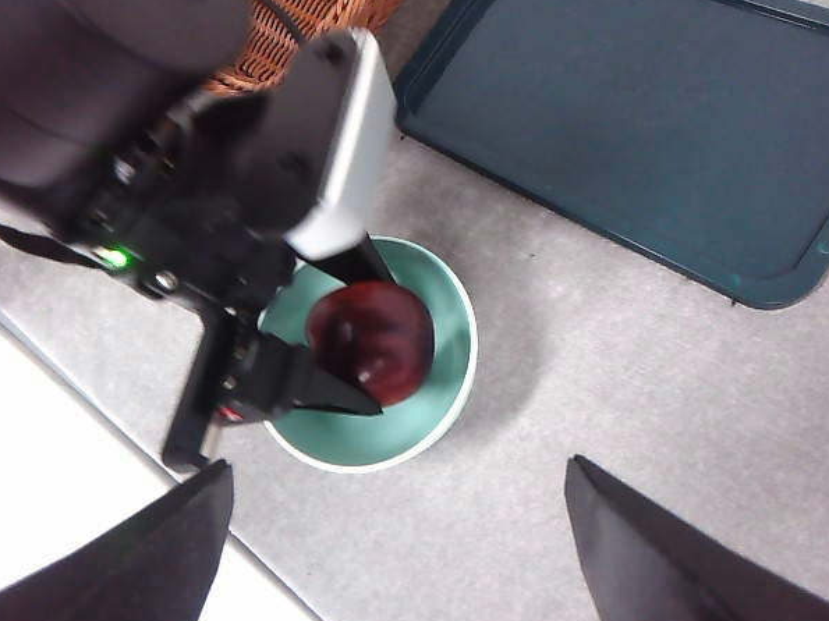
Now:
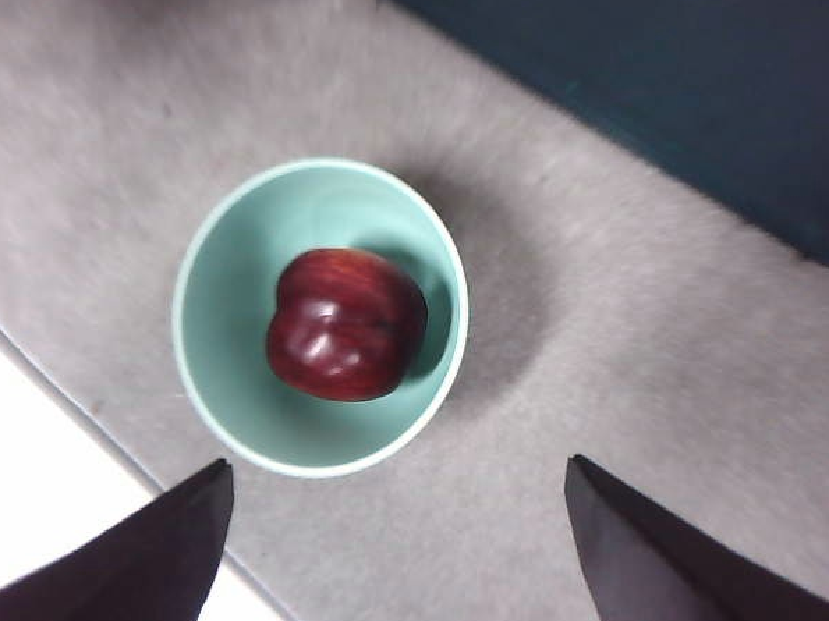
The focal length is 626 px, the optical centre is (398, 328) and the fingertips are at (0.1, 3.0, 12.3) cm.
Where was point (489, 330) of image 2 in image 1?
[496, 371]
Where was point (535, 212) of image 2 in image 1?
[527, 279]
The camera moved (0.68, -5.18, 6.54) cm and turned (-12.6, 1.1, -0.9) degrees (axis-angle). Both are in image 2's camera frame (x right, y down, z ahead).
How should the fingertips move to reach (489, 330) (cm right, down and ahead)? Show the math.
Same point in image 1: (496, 371)
Lens distortion: small
Corrected for the turn = (496, 371) rotated by (12.6, -1.1, 0.9) degrees = (485, 234)
Disparity in y = 234 − 330 = -96 px
Pixels from centre = 234 − 328 = -94 px
Depth = (focal length × move down − pixels from centre × move ahead) ÷ disparity = (626 × (-5.18) − (-94) × 6.54) ÷ (-96) = (-3242.68 − (-614.76)) ÷ (-96) = -2627.92 ÷ (-96) = 27.4 cm
Right of the camera = (x − centre x) × depth ÷ focal length = (489 − 398) × 27.4 ÷ 626 = 4.0 cm
Down from the camera = (y − centre y) × depth ÷ focal length = (330 − 328) × 27.4 ÷ 626 = 0.1 cm
Offset = (right, down, depth) − fingertips = (4.0, 0.1, 27.4) − (0.1, 3.0, 12.3) = (3.9, -2.9, 15.1) cm
Between the fingers? no
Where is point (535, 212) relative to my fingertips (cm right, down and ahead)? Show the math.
Same point in image 1: (527, 279)
Lens distortion: small
Corrected for the turn = (527, 279) rotated by (12.6, -1.1, 0.9) degrees = (522, 138)
Disparity in y = 138 − 212 = -74 px
Pixels from centre = 138 − 328 = -190 px
Depth = (focal length × move down − pixels from centre × move ahead) ÷ disparity = (626 × (-5.18) − (-190) × 6.54) ÷ (-74) = (-3242.68 − (-1242.6)) ÷ (-74) = -2000.08 ÷ (-74) = 27.0 cm
Right of the camera = (x − centre x) × depth ÷ focal length = (535 − 398) × 27.0 ÷ 626 = 5.9 cm
Down from the camera = (y − centre y) × depth ÷ focal length = (212 − 328) × 27.0 ÷ 626 = -5.0 cm
Offset = (right, down, depth) − fingertips = (5.9, -5.0, 27.0) − (0.1, 3.0, 12.3) = (5.8, -8.0, 14.7) cm
Between the fingers? no
